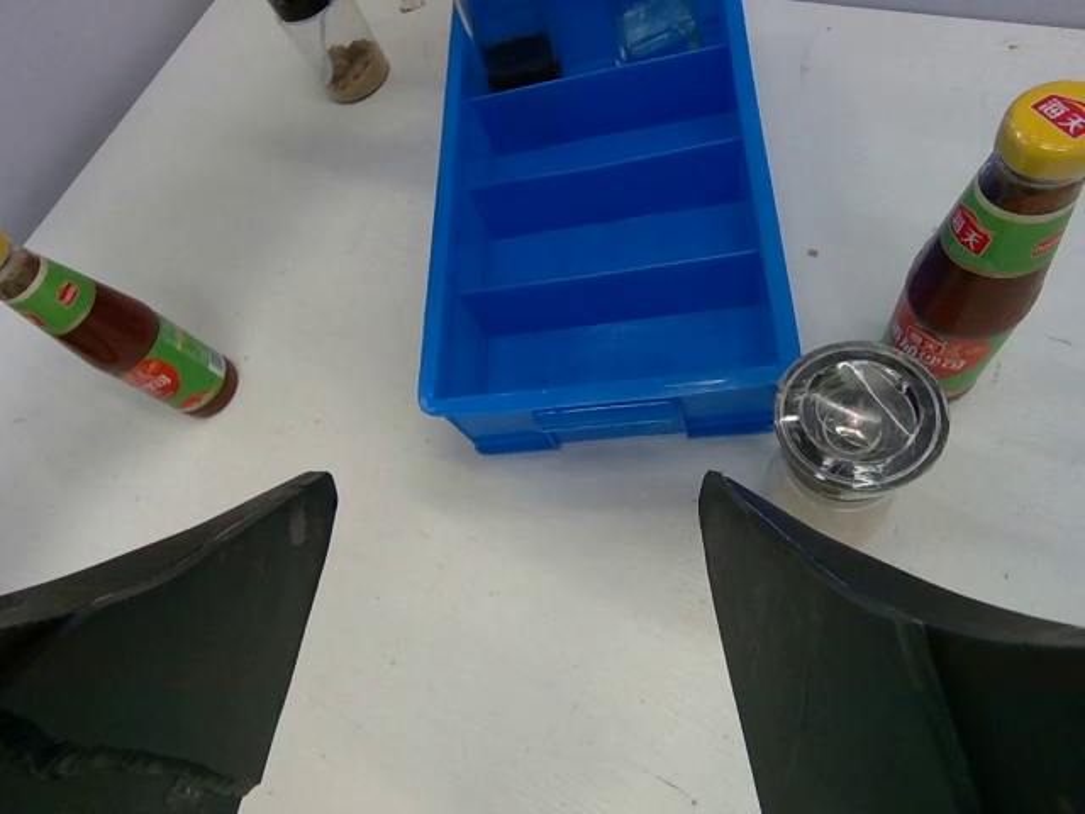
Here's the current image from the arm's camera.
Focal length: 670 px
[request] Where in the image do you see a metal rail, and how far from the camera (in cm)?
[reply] This photo doesn't show any metal rail.
[request] Locate the tray and estimate the distance from the camera (cm).
[reply] (594,406), 35.0 cm
